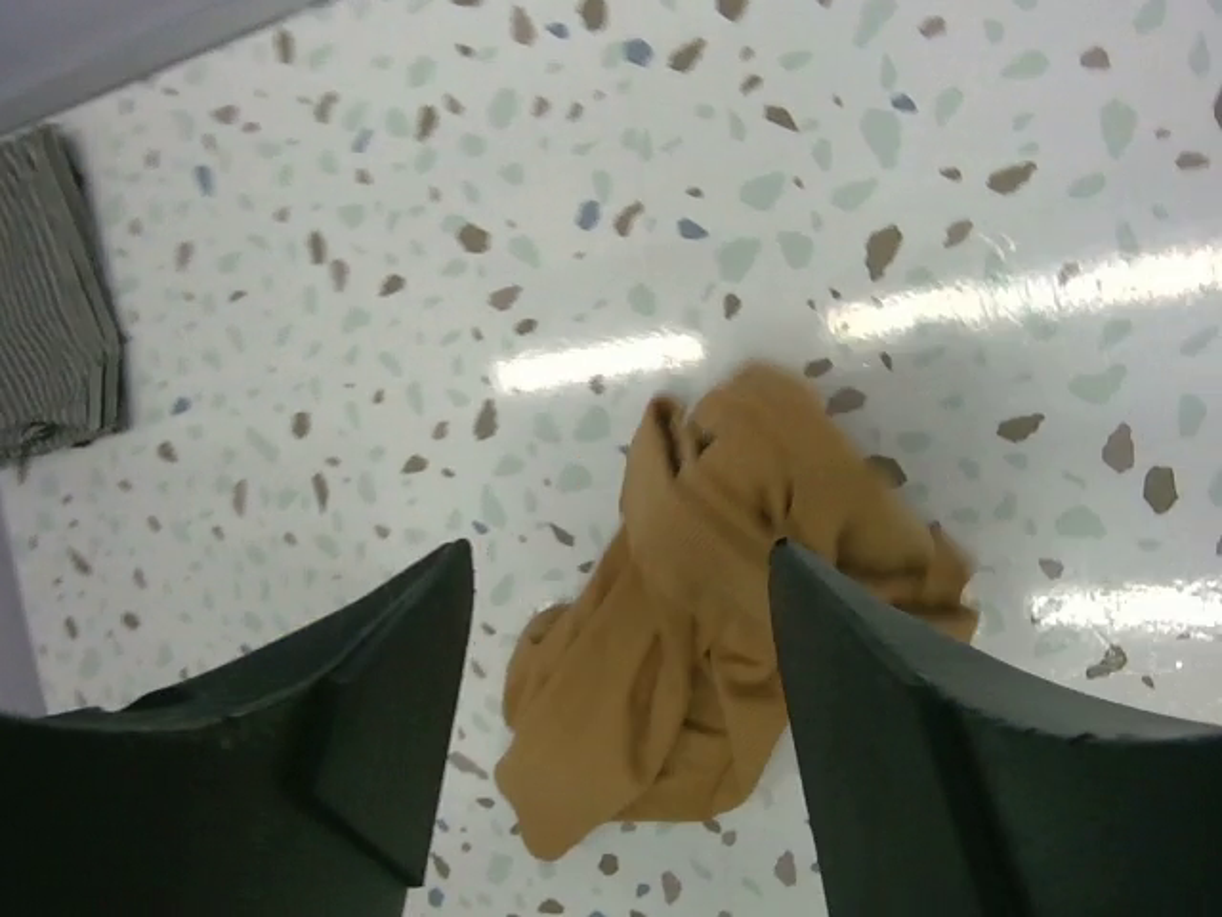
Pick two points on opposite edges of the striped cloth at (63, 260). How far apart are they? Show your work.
True size ≈ 21.6 cm
Edges: (63, 140), (63, 446)
Size in pixels = 446 - 140 = 306 px
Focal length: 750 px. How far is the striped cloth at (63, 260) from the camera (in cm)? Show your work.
Distance = focal length * true size / size in pixels = 750 * 21.6 / 306 = 52.9 cm
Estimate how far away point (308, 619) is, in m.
0.508
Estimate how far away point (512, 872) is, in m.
0.476
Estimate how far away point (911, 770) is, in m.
0.077
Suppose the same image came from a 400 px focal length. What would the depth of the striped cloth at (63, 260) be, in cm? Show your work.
Distance = focal length * true size / size in pixels = 400 * 21.6 / 306 = 28.2 cm
